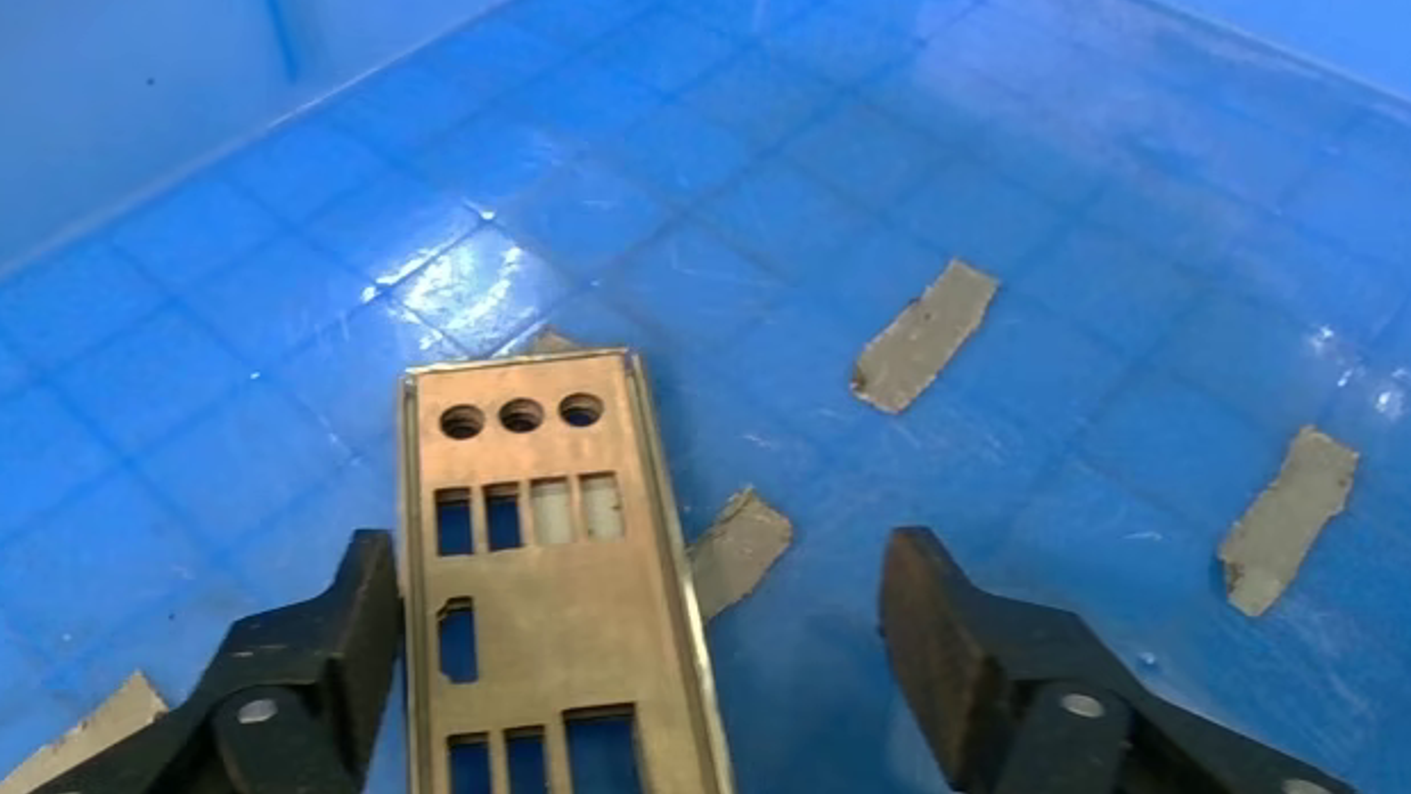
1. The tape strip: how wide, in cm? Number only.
1.2
